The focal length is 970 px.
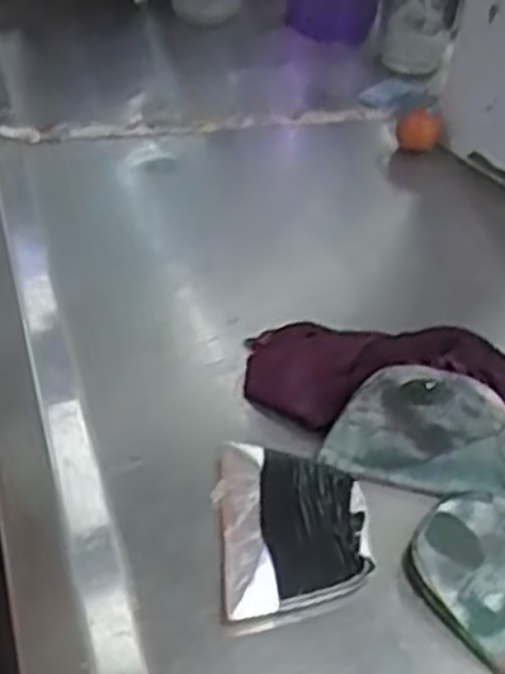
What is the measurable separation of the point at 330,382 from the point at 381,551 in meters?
0.090

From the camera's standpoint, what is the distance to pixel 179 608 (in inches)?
14.52

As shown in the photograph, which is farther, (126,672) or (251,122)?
(251,122)

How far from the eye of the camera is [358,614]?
37.4cm

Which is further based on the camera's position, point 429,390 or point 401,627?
point 429,390

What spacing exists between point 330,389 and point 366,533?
3.09 inches

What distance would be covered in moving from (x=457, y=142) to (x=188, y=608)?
383 mm

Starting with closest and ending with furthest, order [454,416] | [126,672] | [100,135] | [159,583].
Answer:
1. [126,672]
2. [159,583]
3. [454,416]
4. [100,135]

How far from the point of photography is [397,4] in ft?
2.457

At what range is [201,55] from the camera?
2.533ft

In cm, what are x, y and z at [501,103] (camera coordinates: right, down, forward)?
(15.6, -14.5, 60.2)

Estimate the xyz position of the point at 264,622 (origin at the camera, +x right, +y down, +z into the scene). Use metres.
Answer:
(0.005, 0.109, 0.367)

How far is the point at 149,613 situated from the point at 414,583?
0.105 metres

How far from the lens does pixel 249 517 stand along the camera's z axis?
1.301ft

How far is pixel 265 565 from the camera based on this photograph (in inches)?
14.99

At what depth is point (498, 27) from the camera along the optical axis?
1.911ft

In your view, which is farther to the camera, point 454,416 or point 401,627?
point 454,416

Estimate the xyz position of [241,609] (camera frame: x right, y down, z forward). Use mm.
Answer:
(-4, 103, 366)

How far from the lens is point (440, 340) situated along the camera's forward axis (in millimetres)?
470

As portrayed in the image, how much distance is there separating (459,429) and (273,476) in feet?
0.278

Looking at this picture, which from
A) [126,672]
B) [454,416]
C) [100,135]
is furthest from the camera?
[100,135]

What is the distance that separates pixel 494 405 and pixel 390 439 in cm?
4.9

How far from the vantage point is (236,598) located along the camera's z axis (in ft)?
1.211
